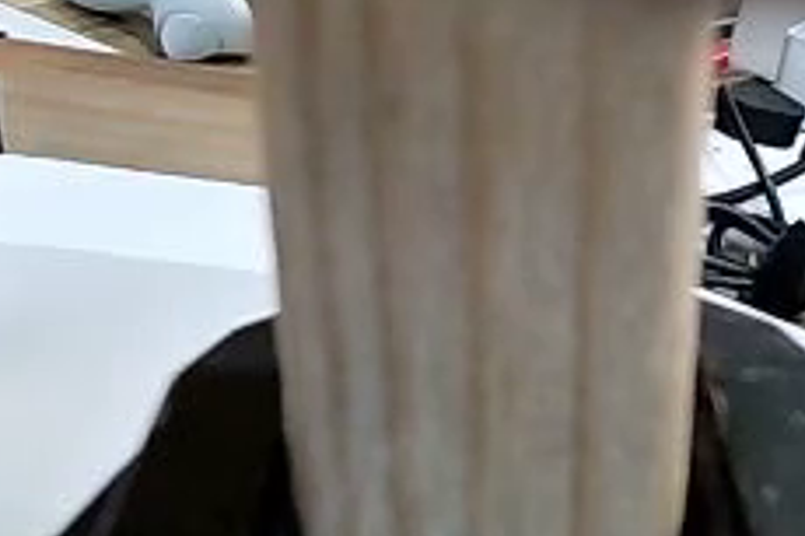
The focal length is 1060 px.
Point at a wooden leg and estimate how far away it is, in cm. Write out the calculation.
Position in the image: (477, 117)
Edge pixels: (295, 472), (680, 472)
Span in pixels = 680 - 295 = 385 px
Physical span ≈ 2.3 cm
Distance from the camera = focal length · physical span / span in pixels = 1060 · 2.3 / 385 = 6.3 cm
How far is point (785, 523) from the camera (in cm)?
6.1
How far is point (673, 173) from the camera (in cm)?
6.0
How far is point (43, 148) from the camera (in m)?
0.23
